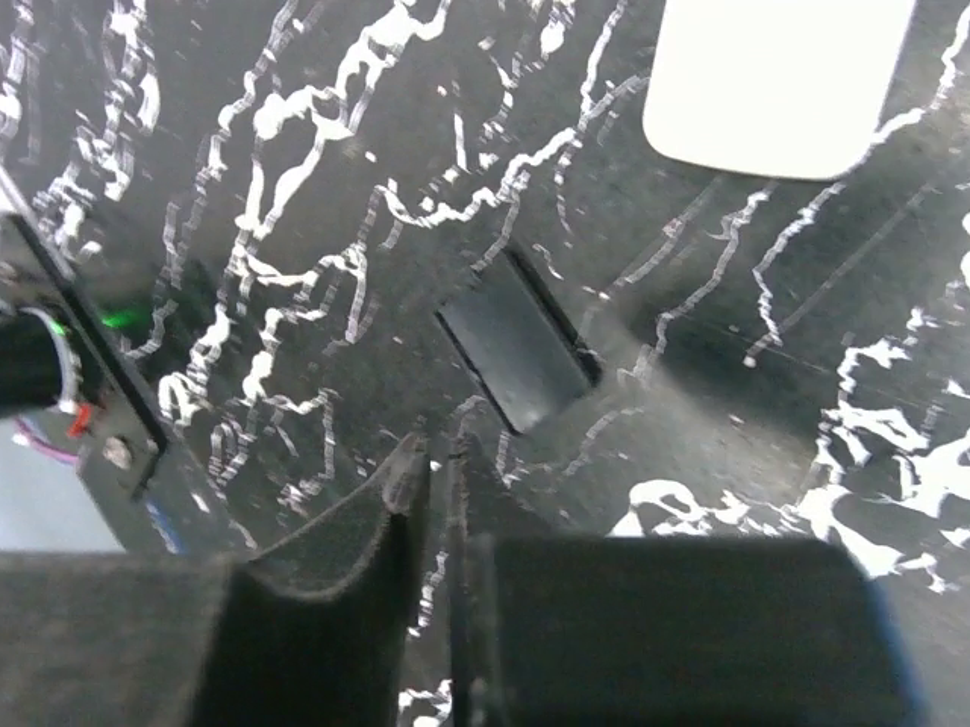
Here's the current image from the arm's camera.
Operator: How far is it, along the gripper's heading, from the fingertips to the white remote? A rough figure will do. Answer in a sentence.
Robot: The fingertips would come level with the white remote after a forward move of 7 cm.
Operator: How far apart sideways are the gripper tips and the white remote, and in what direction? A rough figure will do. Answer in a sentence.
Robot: To line the gripper up with the white remote, it needs to move 8 cm right.
